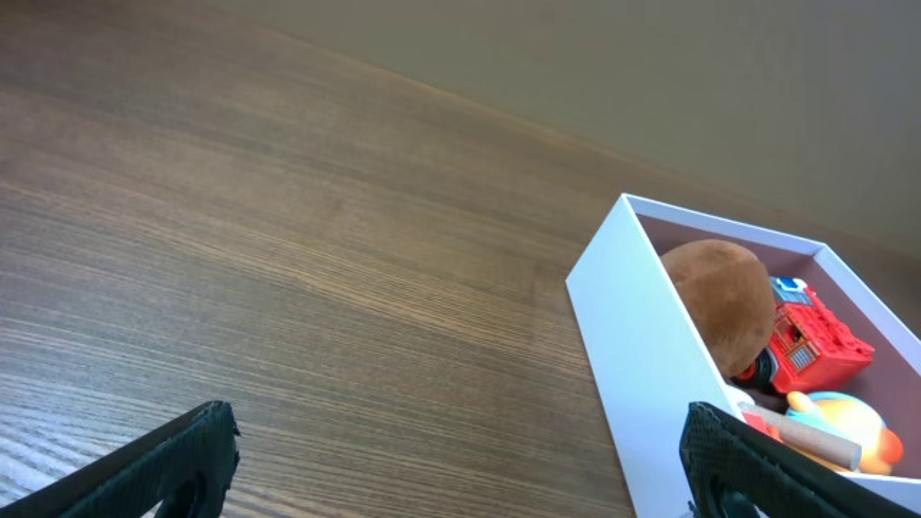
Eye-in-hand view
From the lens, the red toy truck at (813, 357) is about 302 mm away.
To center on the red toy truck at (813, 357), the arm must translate right.
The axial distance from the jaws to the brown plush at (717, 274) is 200 mm.
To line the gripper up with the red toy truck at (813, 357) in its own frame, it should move 231 mm right and 118 mm down.
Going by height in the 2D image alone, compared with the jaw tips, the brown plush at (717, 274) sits higher.
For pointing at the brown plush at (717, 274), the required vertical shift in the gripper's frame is down.
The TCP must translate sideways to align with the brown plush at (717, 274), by 169 mm right.
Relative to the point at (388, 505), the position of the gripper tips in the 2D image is higher.
